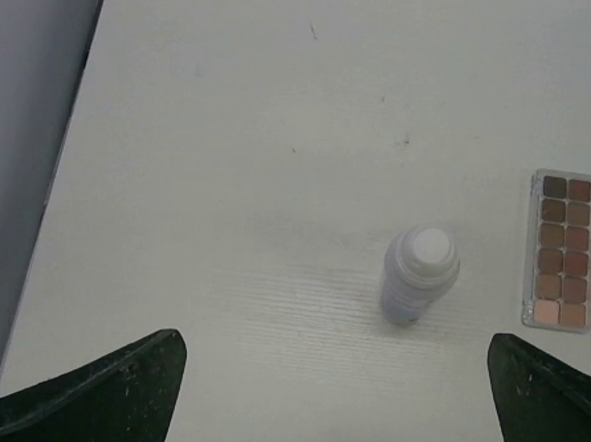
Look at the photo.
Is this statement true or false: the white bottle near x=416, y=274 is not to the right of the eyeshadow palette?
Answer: True.
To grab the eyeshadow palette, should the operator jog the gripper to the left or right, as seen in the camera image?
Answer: Right.
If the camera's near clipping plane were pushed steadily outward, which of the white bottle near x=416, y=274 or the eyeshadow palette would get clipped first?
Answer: The white bottle.
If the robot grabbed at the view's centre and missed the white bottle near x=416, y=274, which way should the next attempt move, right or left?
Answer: Right.
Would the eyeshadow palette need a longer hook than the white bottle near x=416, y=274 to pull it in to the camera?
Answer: Yes.
